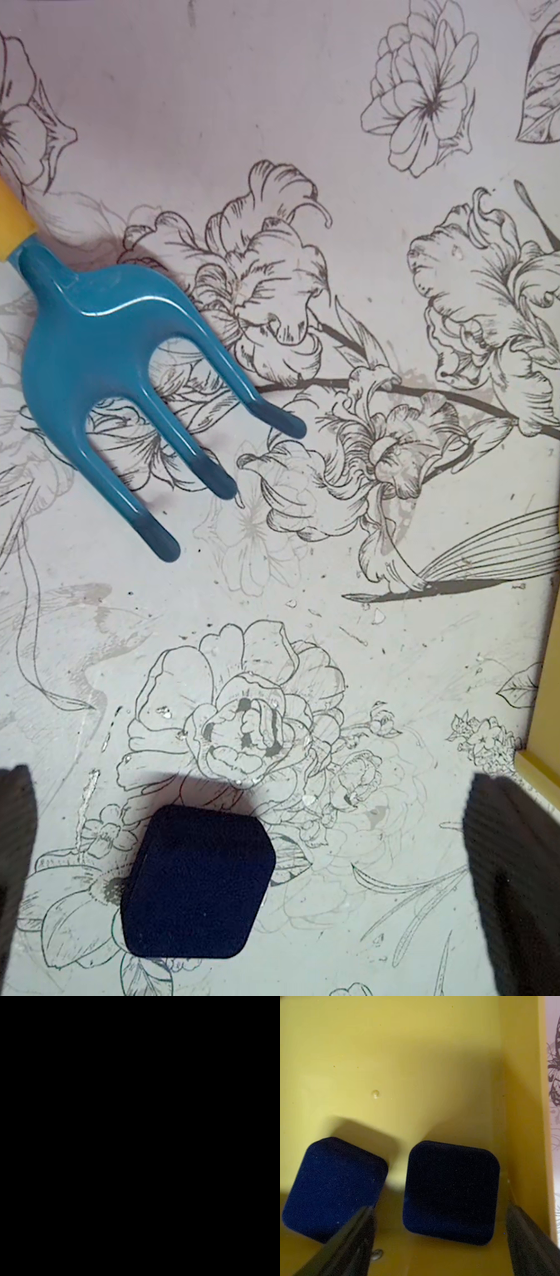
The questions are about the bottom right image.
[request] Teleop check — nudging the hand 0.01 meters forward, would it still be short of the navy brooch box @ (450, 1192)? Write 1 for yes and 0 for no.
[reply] 1
